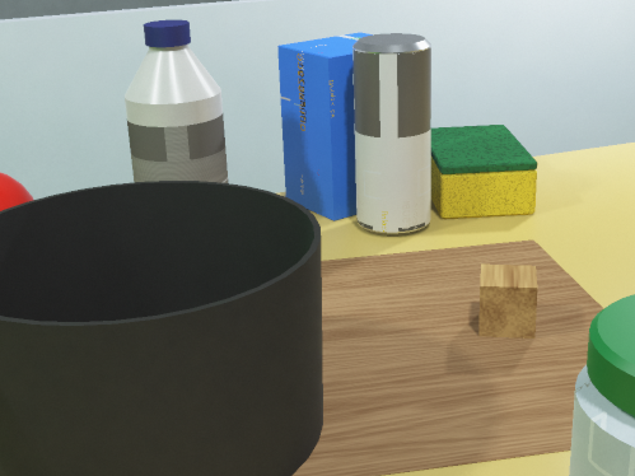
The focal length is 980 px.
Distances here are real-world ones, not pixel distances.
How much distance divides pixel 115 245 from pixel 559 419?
243mm

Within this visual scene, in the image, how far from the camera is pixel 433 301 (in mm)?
586

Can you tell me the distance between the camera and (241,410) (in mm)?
390

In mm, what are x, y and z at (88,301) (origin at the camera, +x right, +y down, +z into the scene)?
(-122, 34, 522)

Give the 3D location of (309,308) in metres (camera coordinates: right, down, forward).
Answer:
(-0.003, 0.030, 0.416)

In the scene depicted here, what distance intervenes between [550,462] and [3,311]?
0.888 ft

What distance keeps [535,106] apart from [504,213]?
44.3 cm

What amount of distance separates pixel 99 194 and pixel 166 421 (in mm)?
170

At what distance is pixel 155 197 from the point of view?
1.686ft

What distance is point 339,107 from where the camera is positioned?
694 mm

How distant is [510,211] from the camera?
2.344 ft

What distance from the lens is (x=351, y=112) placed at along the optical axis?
2.303 ft

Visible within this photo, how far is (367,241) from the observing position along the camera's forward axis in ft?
2.237

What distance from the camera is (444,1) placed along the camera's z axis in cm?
104.4

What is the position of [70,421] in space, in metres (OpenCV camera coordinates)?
(-0.094, 0.070, 0.373)

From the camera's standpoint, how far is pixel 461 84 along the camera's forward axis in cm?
108.3

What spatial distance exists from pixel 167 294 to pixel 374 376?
0.122m
